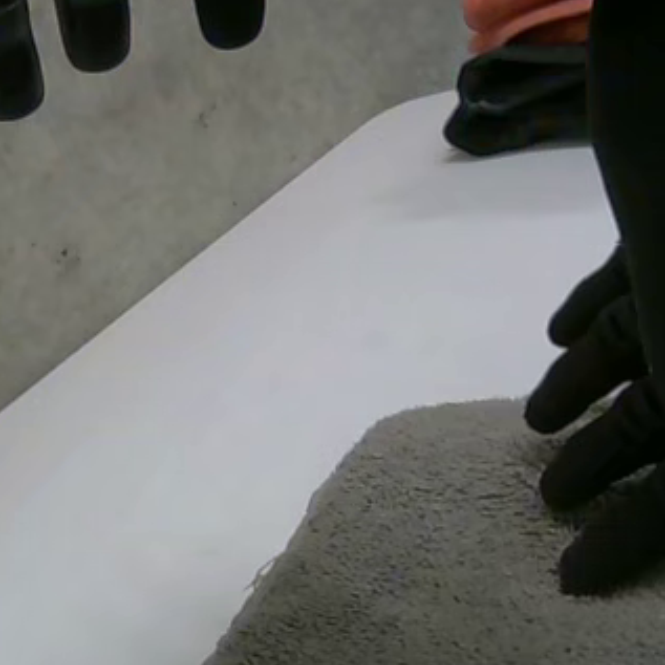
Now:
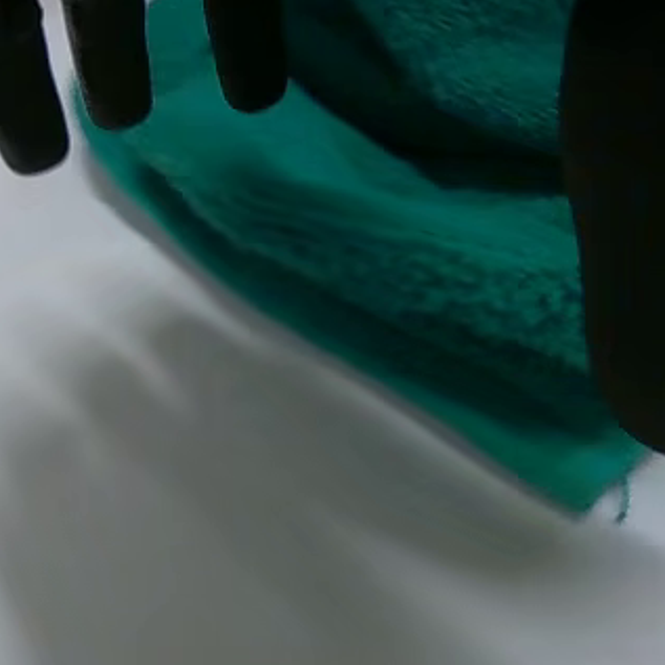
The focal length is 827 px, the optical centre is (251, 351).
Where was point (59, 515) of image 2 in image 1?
out of view
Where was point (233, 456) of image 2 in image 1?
out of view
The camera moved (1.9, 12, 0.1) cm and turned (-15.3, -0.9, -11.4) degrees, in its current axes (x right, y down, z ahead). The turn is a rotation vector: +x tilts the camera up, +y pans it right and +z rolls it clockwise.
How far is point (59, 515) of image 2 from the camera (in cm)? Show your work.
In image 1: out of view, so can't triangulate
Depth by eye ≈ 18.5 cm
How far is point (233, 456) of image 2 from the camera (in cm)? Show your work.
In image 1: out of view, so can't triangulate
Depth by eye ≈ 18.6 cm
